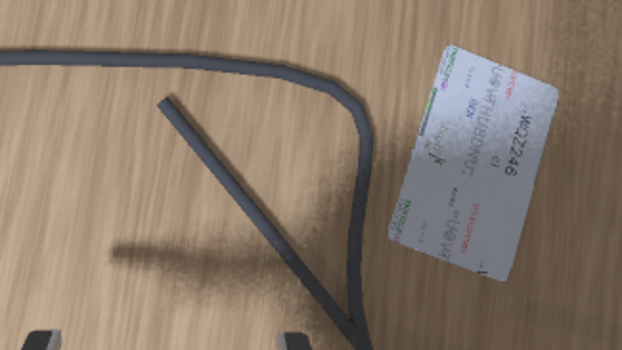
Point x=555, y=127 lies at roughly twenty-four centimetres from the camera.
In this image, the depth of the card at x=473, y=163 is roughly twenty-three centimetres.
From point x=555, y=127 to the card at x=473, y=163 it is four centimetres.
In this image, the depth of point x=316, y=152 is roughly twenty-one centimetres.
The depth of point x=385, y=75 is twenty-two centimetres.
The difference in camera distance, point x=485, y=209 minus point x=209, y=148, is four centimetres.
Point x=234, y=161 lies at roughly twenty centimetres from the camera.
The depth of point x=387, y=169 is twenty-two centimetres.
